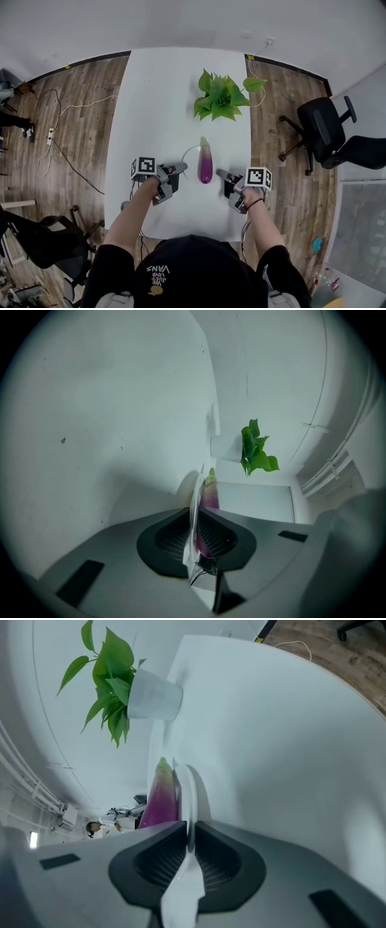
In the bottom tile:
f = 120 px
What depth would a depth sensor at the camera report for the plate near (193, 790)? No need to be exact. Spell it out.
fourteen centimetres
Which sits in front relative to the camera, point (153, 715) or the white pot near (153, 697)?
the white pot near (153, 697)
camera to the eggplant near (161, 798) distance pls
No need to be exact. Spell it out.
fifteen centimetres
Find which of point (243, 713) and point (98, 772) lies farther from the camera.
point (98, 772)
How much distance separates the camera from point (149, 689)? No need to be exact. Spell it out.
eighteen centimetres
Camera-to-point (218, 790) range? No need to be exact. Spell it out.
eleven centimetres
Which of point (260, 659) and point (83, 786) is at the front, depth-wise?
point (260, 659)
